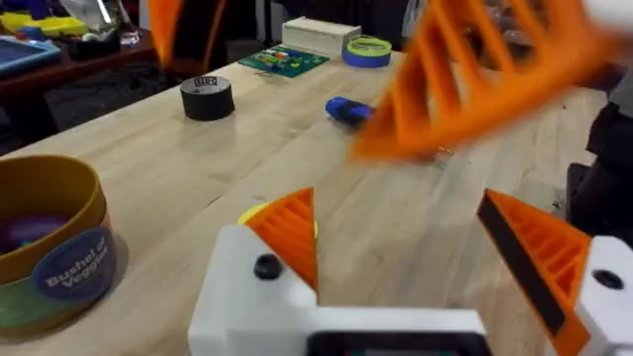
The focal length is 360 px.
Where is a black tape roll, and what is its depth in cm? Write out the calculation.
Position in the image: (205, 90)
Opposite edges: (183, 102), (231, 93)
Span in pixels = √((231 − 183)² + (102 − 93)²) = 49 px
True span ≈ 8.0 cm
Depth = focal length × true span ÷ span in pixels = 360 × 8.0 ÷ 49 = 58.8 cm
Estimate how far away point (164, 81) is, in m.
3.112
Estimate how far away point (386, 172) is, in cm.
50.6
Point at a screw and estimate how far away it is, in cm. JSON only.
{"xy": [269, 267], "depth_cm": 10.7}
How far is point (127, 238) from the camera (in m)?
0.389
